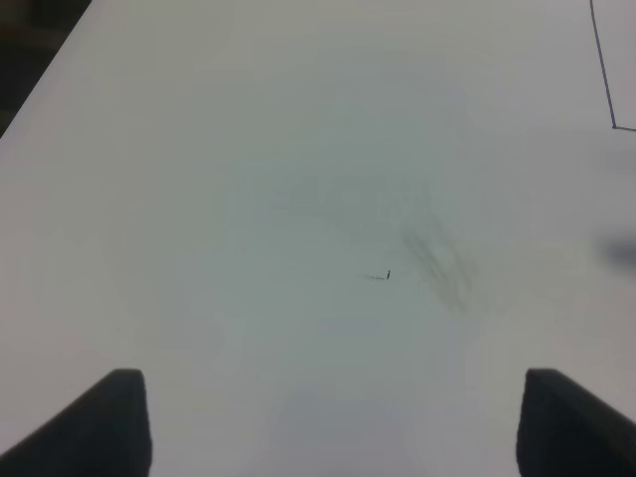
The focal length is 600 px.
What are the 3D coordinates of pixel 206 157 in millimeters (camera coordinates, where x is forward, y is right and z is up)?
(454, -83, 58)

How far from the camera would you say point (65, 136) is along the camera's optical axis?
18.15 inches

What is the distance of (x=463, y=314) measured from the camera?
386mm

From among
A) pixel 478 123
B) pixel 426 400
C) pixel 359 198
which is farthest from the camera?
pixel 478 123

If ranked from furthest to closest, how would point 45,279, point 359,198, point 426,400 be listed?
point 359,198, point 45,279, point 426,400

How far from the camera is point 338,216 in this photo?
427mm

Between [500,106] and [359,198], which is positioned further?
[500,106]

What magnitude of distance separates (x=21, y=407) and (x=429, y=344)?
0.789 feet

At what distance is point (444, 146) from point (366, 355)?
18.6cm

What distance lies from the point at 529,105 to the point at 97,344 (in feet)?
1.22

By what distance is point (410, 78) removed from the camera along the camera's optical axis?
0.51 m

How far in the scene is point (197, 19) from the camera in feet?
1.79

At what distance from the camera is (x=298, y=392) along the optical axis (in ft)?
1.17

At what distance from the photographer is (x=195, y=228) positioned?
418mm

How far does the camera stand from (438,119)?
483mm

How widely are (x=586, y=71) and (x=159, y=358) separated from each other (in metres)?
0.42

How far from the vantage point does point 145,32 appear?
53.2 cm

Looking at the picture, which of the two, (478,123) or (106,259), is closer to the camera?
(106,259)

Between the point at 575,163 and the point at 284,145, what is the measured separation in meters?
0.22

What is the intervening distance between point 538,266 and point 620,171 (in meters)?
0.12

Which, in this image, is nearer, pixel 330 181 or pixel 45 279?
pixel 45 279

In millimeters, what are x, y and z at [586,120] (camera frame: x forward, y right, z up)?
(487, 215, 91)

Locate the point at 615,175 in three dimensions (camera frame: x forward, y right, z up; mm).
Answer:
(456, 223, 45)
